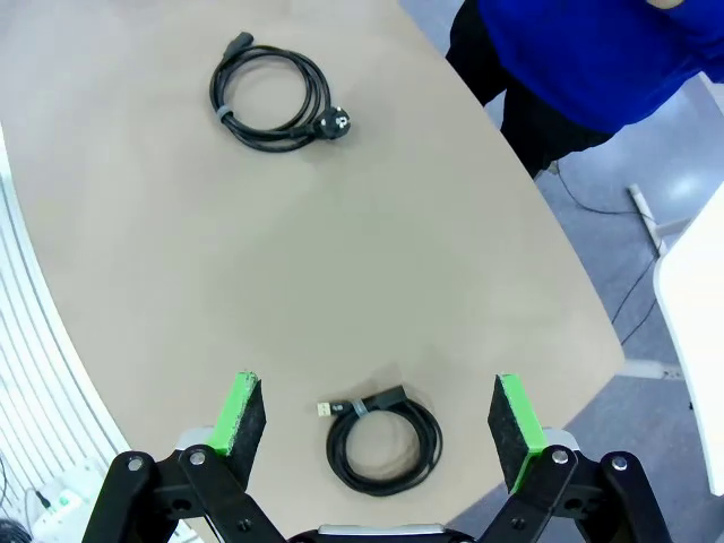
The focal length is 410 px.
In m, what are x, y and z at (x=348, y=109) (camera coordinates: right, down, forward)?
(-0.019, -0.212, 0.476)

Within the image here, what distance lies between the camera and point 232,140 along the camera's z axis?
0.448m

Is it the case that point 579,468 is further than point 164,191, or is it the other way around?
point 164,191

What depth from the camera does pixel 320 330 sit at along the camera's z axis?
441 mm

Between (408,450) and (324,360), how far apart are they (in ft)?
0.474

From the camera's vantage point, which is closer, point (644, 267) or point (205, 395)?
point (205, 395)

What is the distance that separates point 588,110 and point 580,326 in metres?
0.359

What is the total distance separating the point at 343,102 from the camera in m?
0.476

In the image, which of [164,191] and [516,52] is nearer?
[164,191]

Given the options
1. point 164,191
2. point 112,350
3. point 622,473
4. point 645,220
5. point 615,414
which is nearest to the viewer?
point 622,473

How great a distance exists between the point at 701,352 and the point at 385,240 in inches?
24.73

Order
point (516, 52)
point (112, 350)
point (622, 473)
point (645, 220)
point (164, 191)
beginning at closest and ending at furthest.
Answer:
point (622, 473), point (112, 350), point (164, 191), point (516, 52), point (645, 220)

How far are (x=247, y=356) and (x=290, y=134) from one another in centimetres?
25.5

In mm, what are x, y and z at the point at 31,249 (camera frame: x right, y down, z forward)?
(-452, -43, 423)

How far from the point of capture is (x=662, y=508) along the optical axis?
147.4 centimetres

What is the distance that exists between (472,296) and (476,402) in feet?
0.415

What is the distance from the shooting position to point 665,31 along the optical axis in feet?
1.105

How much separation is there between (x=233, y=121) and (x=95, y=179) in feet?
0.615

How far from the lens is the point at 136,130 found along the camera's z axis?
0.429m

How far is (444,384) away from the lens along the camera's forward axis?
18.03 inches

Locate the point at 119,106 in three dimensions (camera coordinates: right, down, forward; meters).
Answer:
(-0.315, -0.224, 0.427)

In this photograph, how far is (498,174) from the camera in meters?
0.500

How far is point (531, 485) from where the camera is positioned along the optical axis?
0.081 meters
